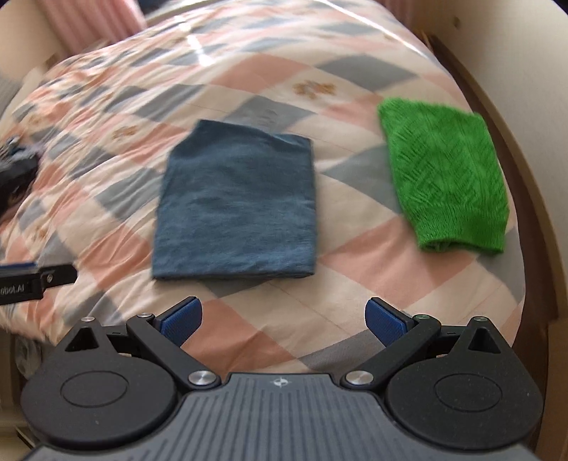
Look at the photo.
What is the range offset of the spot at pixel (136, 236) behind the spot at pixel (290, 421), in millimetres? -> 384
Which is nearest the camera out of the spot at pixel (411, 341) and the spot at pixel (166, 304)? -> spot at pixel (411, 341)
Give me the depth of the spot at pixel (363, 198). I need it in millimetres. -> 387
